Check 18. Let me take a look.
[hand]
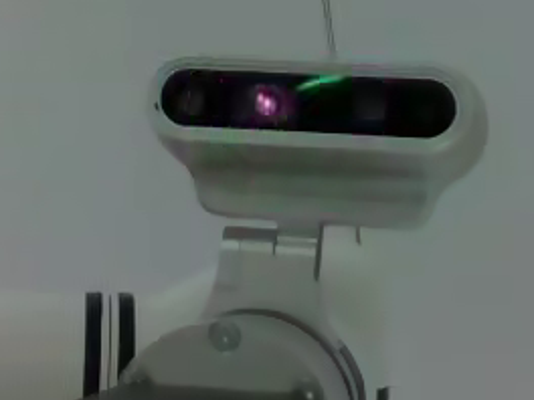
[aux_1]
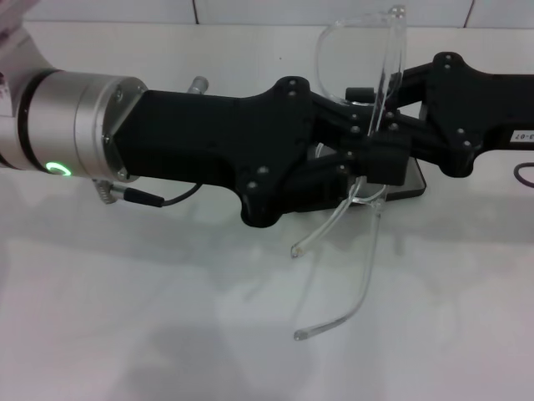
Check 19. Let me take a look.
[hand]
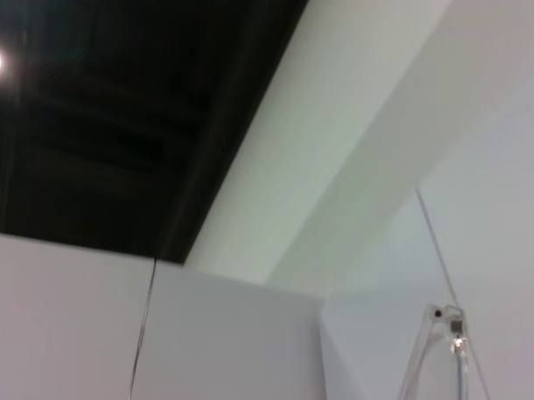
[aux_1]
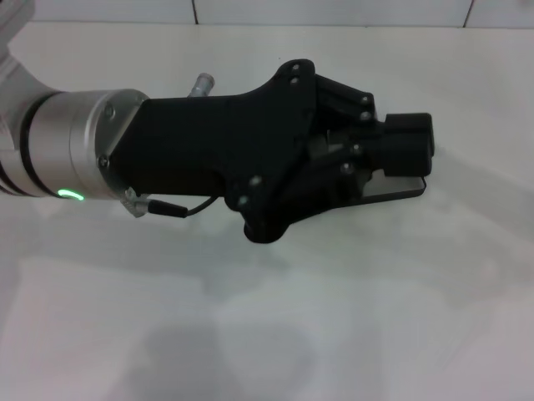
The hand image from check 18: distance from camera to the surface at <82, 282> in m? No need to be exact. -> 0.81 meters
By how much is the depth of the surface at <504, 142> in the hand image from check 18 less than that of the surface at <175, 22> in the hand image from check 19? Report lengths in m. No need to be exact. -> 1.38 meters
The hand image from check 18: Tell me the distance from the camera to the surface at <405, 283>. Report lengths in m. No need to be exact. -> 0.81 meters
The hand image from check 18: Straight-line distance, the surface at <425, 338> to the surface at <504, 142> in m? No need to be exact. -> 0.14 meters
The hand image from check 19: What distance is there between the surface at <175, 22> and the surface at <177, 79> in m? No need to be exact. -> 0.26 meters
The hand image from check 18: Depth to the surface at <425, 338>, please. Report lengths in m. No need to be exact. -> 0.81 meters
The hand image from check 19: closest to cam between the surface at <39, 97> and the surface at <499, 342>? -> the surface at <499, 342>
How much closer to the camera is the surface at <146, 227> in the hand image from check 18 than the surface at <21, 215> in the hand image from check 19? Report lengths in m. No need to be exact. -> 2.13 meters
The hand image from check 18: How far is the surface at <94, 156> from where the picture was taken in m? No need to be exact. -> 0.80 meters
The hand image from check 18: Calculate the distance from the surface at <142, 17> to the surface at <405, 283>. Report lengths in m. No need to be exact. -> 0.24 meters
